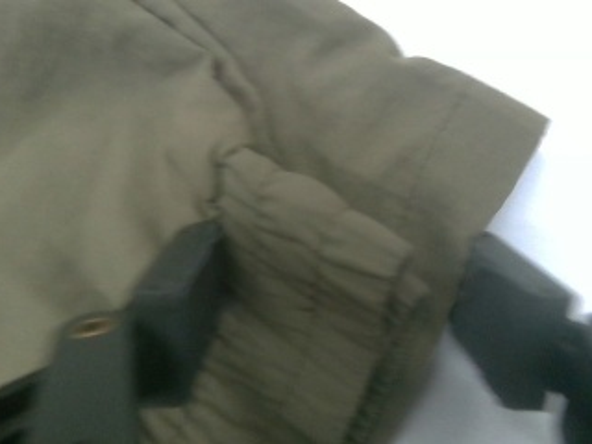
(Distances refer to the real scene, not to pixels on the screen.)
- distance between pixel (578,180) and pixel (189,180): 0.106 m.
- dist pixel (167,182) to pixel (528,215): 0.096 m.
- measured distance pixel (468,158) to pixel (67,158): 0.129 m.
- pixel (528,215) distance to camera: 0.094 m.
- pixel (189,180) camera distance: 0.113 m.
